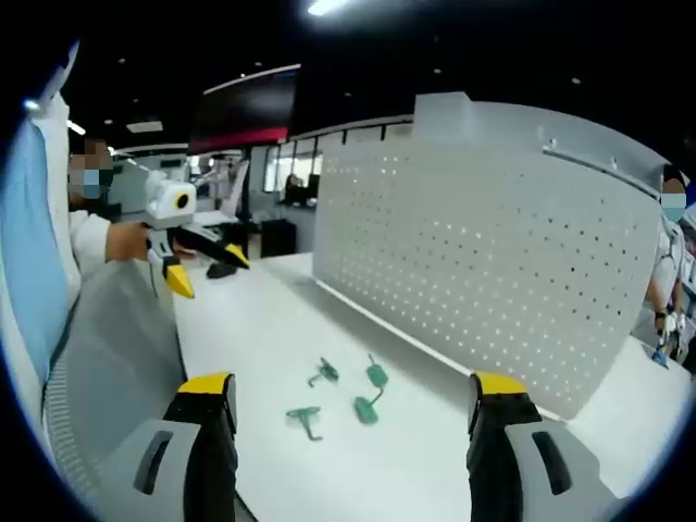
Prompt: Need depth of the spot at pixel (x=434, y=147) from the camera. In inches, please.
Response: Its depth is about 12.9 in.

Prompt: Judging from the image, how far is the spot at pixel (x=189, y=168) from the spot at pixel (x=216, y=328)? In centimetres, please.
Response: They're about 579.4 cm apart.

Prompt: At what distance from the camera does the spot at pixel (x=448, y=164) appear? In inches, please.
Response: I'd estimate 12.5 in.

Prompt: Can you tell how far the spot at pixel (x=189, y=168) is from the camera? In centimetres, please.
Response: Its depth is about 411.2 cm.

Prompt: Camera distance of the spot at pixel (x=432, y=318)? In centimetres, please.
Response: Looks like 38.2 cm.

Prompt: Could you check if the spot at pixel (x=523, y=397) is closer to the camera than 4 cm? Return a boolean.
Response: False

